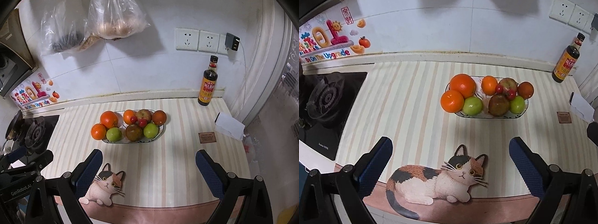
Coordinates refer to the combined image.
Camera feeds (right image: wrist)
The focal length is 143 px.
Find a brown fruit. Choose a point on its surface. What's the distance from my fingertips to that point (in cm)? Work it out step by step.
Where the fingertips would meet: pixel (449, 133), depth ~ 13.1 cm
Brown fruit: pixel (499, 104), depth ~ 38.3 cm
Ahead = object depth - fingertip depth = 38.3 - 13.1 = 25.2 cm
Right of the fingertips ~ 13.7 cm
Down from the fingertips ~ -1.2 cm
Distance = sqrt(ahead**2 + right**2 + down**2) = sqrt(25.2**2 + 13.7**2 + (-1.2)**2) = 28.7 cm
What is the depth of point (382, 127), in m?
0.414
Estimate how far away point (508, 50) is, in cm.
49.6
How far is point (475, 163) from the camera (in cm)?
35.3
